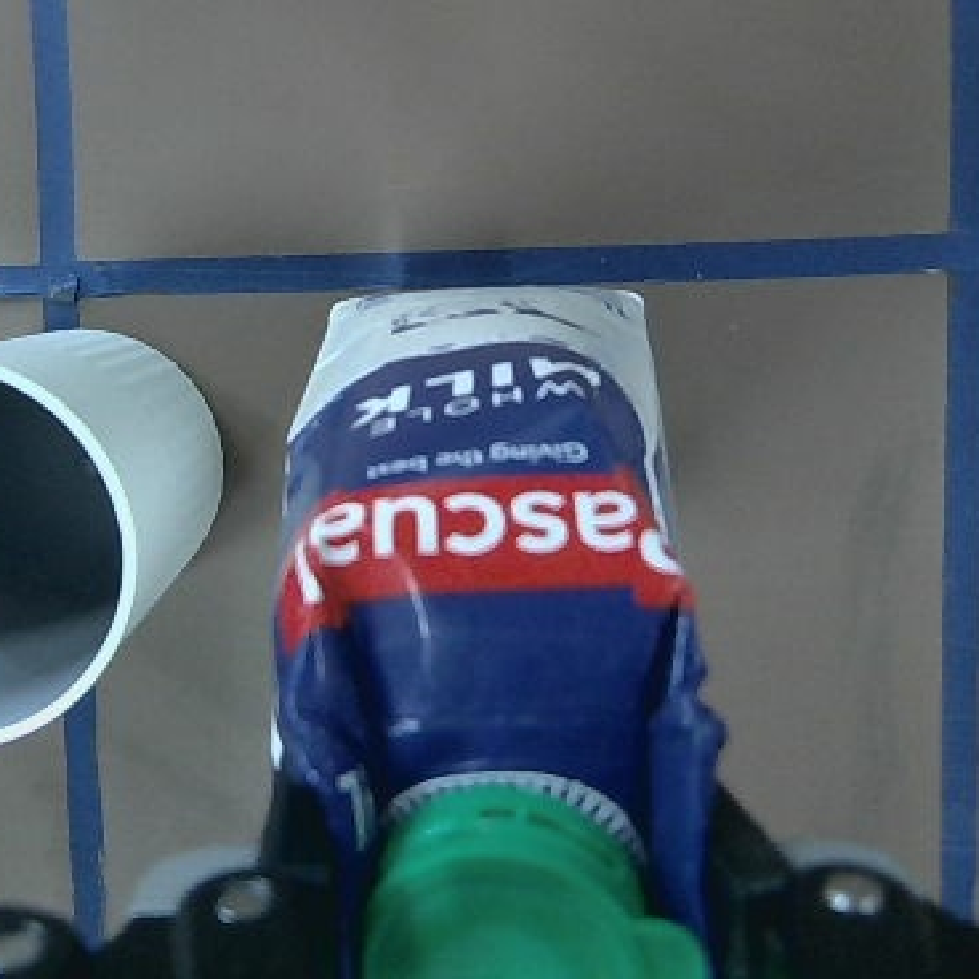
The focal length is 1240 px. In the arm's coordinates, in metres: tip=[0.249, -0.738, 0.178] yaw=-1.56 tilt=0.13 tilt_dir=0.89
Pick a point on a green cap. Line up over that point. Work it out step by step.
Green cap: pixel (509, 887)
Going straight down, the gripper lands at: (484, 785)
Offset right in the picture ≈ 0.003 m
Offset up in the picture ≈ 0.006 m (measured parallel to the ground, though from here the point appears below the landing spot)
Picture right, in the arm's axes = (cos(yaw), sin(yaw)) = (cos(-1.56), sin(-1.56)) = (0.011, -1.000)
Picture up, in the arm's axes = (-sin(yaw), cos(yaw)) = (1.000, 0.011)
Move = offset right × picture right + offset up × picture up = 0.003 × (0.011, -1.000) + 0.006 × (1.000, 0.011) = (0.006, -0.003) m
New position = tip + move = (0.249, -0.738) + (0.006, -0.003) = (0.255, -0.741) m
Length of the move = √(0.006² + (-0.003)²) = 0.007 m
Already lined up (within 0.02 m)? 0.007 < 0.02, so yes
